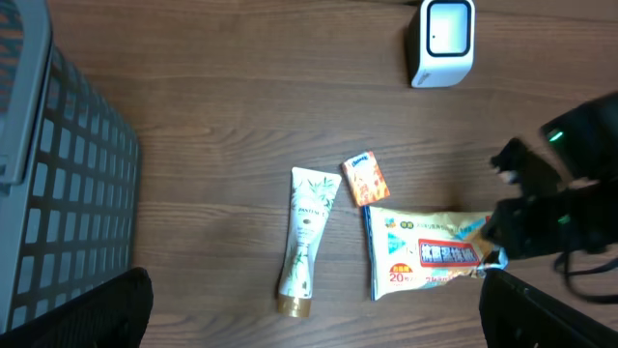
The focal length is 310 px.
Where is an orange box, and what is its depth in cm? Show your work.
Pixel: (361, 169)
Edge pixels: (356, 156), (374, 201)
Size in pixels = √((374 - 356)² + (201 - 156)²) = 48 px
True size ≈ 7.5 cm
Distance = focal length × true size / size in pixels = 310 × 7.5 / 48 = 48.4 cm
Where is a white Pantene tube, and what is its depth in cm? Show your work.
Pixel: (314, 184)
Edge pixels: (292, 315), (316, 171)
Size in pixels = √((316 - 292)² + (315 - 171)²) = 146 px
True size ≈ 20.9 cm
Distance = focal length × true size / size in pixels = 310 × 20.9 / 146 = 44.4 cm
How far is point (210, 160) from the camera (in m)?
0.495
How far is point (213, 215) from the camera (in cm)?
48.1
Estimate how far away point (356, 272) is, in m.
0.485
